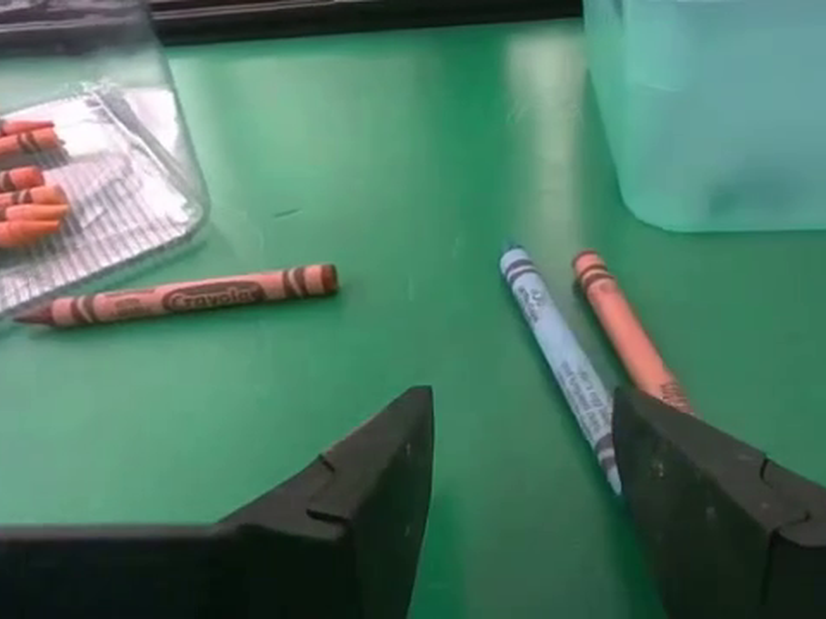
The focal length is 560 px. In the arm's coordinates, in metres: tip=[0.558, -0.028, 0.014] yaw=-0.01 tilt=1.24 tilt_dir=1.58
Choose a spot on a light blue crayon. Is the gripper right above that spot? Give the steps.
Light blue crayon: pixel (556, 351)
Going straight down, the gripper lands at: (526, 452)
Offset right in the image ≈ 0.009 m
Offset up in the image ≈ 0.024 m
Image right, in the arm's axes = (cos(yaw), sin(yaw)) = (cos(-0.01), sin(-0.01)) = (1.000, -0.010)
Image up, in the arm's axes = (-sin(yaw), cos(yaw)) = (0.010, 1.000)
Move = offset right × image right + offset up × image up = 0.009 × (1.000, -0.010) + 0.024 × (0.010, 1.000) = (0.009, 0.024) m
Target = tip + move = (0.558, -0.028) + (0.009, 0.024) = (0.567, -0.004) m
Distance to move = √(0.009² + 0.024²) = 0.026 m
Lined up (within 0.02 m)? 0.026 ≥ 0.02, so no
